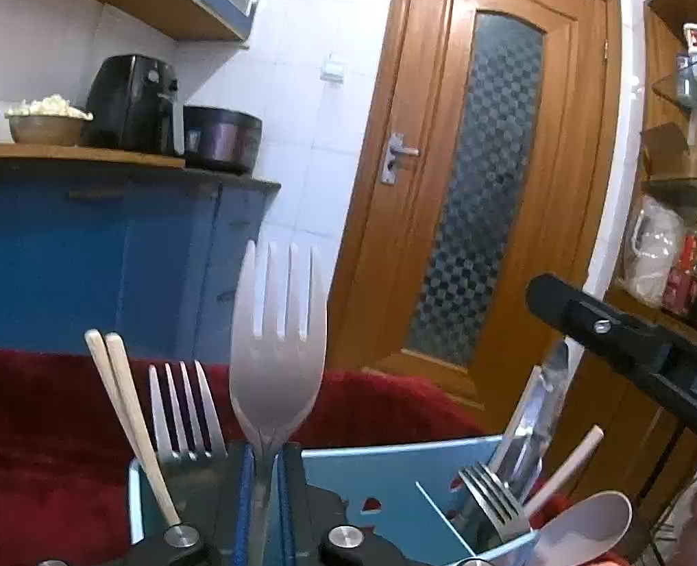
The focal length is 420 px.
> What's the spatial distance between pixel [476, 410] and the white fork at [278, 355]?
1.53 metres
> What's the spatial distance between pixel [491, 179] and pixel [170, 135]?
1.01 metres
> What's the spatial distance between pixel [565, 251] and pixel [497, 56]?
0.71 metres
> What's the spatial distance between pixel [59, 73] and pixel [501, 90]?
1.39 metres
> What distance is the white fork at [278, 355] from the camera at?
0.12 metres
